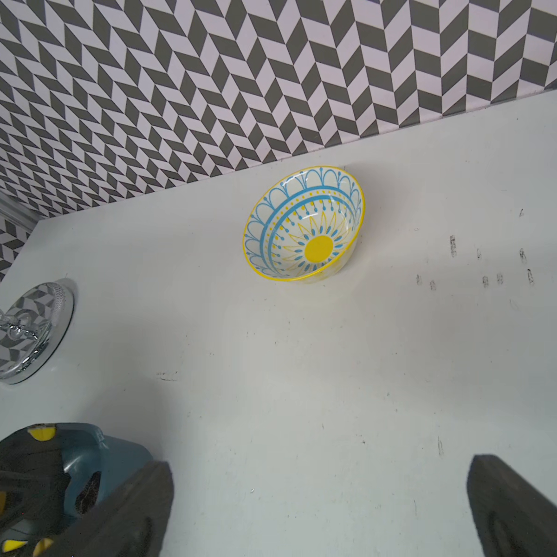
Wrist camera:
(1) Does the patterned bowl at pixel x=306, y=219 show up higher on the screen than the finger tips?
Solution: yes
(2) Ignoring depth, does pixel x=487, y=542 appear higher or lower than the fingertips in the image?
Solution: lower
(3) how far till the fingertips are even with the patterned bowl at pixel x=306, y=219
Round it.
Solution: about 27 cm
